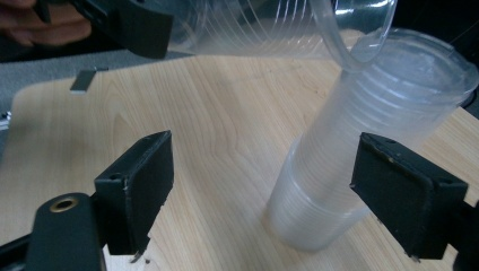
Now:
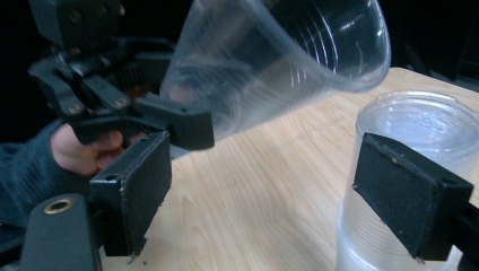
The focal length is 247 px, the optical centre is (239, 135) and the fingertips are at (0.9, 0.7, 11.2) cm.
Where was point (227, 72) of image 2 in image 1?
out of view
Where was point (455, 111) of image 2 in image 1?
[450, 60]
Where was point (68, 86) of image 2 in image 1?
out of view
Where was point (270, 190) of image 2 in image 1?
[216, 122]
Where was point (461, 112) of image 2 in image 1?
[454, 62]
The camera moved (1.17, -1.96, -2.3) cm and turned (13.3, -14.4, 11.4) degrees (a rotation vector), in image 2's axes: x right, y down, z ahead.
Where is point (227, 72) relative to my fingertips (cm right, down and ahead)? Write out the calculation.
In image 1: out of view, so can't triangulate
Depth by eye ~ 8.4 cm
Right of the camera = (x - centre x) * depth / focal length = (227 - 239) * 8.4 / 247 = -0.4 cm
Down from the camera = (y - centre y) * depth / focal length = (72 - 135) * 8.4 / 247 = -2.1 cm
From the fingertips = (right, down, depth) - fingertips = (-0.4, -2.1, 8.4) - (0.9, 0.7, 11.2) = (-1.3, -2.8, -2.8) cm
Between the fingers? no
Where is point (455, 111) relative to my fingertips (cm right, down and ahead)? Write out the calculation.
In image 1: (450, 60)
Lens distortion: small
Without the rotation = (450, 60) rotated by (-13.3, 14.4, -11.4) degrees = (546, 52)
Parallax in x = 546 - 455 = 91 px
Pixels from centre = 546 - 239 = 307 px
Depth = (focal length * move right - pixels from centre * move ahead) / parallax = (247 * 1.17 - 307 * (-2.3)) / 91 = (288.99 - (-706.1)) / 91 = 995.09 / 91 = 10.9 cm
Right of the camera ~ 9.7 cm
Down from the camera ~ -1.1 cm
From the fingertips = (right, down, depth) - fingertips = (9.7, -1.1, 10.9) - (0.9, 0.7, 11.2) = (8.8, -1.8, -0.3) cm
Between the fingers? no
